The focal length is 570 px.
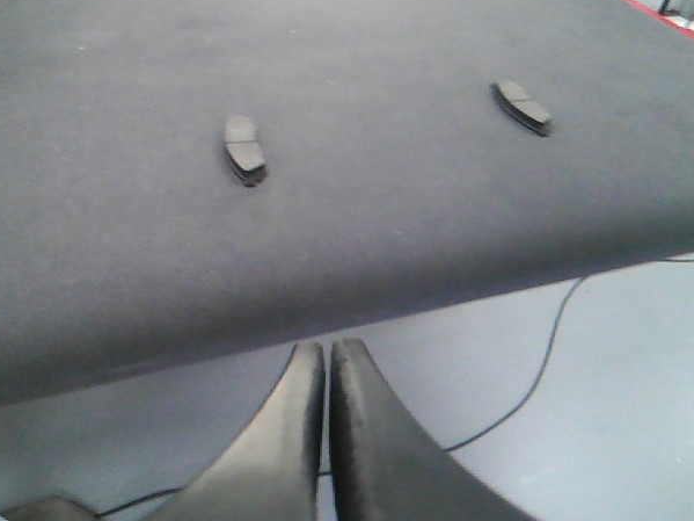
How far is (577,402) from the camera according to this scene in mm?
1330

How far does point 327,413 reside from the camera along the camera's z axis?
0.351ft

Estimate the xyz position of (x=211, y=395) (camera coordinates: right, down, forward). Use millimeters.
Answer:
(-294, 291, 1250)

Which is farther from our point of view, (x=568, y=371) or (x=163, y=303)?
(x=568, y=371)

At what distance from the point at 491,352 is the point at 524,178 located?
878 millimetres

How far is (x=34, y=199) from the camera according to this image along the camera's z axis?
0.501m

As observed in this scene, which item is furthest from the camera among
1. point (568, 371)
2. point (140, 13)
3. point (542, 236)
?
point (568, 371)

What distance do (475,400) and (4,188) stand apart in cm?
106.2

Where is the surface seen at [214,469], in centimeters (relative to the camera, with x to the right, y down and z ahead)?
(-1.7, 2.6, 7.4)

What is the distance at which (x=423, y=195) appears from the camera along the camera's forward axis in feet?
1.842

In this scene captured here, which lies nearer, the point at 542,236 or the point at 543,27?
the point at 542,236

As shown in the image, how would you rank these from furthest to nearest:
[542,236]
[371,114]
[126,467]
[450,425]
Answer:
[450,425] > [126,467] > [371,114] > [542,236]

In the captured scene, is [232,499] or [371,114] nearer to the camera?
[232,499]

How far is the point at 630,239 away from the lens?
57.0 cm

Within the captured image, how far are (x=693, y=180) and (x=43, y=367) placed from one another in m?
0.643

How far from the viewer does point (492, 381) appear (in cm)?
134.5

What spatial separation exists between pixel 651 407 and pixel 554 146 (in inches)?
37.41

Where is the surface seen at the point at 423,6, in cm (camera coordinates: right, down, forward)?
(12.2, -40.7, 90.8)

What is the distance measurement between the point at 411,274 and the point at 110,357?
0.248 meters

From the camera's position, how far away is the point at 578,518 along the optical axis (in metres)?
1.146

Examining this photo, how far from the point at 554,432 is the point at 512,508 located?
1.326m

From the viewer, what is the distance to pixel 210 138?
1.942 ft

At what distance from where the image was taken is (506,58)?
793 mm
